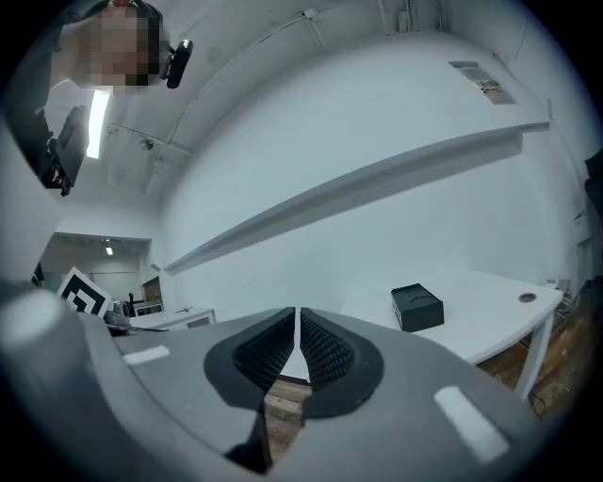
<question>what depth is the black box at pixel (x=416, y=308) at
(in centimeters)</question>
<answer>~34.8 centimeters</answer>
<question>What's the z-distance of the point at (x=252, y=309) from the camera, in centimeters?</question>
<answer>~122.4 centimeters</answer>
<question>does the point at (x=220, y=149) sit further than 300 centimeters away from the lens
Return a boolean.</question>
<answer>false</answer>
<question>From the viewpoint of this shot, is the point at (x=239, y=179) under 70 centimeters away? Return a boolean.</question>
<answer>false</answer>
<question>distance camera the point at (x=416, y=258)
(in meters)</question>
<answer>~0.697 meters</answer>
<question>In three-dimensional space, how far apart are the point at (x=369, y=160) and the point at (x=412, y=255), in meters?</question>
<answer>~0.609 meters</answer>
